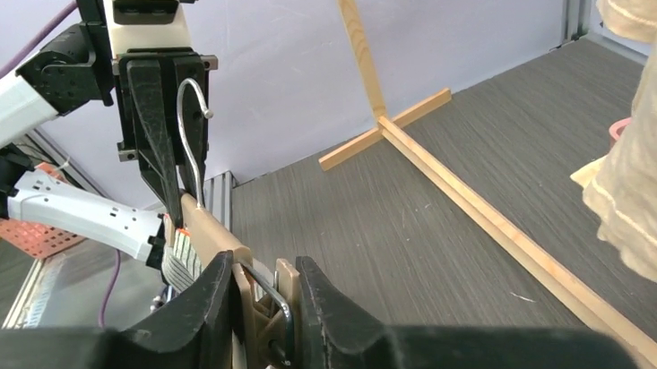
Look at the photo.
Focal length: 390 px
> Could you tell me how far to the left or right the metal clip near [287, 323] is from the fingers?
Right: 0.7 cm.
